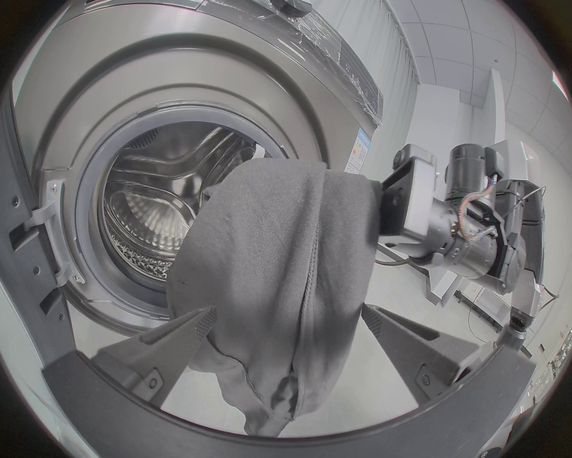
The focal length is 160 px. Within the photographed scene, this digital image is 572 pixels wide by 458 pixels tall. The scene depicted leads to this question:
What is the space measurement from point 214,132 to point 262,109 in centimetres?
30.0

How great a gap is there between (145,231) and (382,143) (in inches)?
75.53

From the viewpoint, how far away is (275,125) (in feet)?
0.571

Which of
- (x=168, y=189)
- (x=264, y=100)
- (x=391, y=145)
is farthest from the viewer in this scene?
(x=391, y=145)

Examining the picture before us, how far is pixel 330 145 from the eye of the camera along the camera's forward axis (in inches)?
9.11

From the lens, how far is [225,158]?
41.3 cm

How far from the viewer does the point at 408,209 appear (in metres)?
0.067

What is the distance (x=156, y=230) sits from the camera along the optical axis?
0.372 meters

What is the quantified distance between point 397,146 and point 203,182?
7.404 ft

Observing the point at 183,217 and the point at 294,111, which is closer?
the point at 294,111

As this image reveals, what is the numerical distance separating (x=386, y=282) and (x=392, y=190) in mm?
1589

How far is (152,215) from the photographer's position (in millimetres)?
354

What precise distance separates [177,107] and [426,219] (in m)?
0.210

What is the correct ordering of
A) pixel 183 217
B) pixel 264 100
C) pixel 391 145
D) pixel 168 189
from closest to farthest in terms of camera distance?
pixel 264 100 → pixel 168 189 → pixel 183 217 → pixel 391 145

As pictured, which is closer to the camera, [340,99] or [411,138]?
[340,99]

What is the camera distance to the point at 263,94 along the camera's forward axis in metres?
0.143

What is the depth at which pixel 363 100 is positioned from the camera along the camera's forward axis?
0.684ft

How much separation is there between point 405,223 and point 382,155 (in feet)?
6.089

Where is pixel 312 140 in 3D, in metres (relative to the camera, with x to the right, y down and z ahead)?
(0.041, -0.133, 0.212)

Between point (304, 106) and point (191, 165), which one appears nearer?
point (304, 106)

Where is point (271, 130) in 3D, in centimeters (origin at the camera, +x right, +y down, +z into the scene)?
(-1.8, -12.3, 17.3)

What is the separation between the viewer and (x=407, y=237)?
0.069 metres

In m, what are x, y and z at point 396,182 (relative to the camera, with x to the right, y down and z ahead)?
(0.069, -0.029, 0.081)
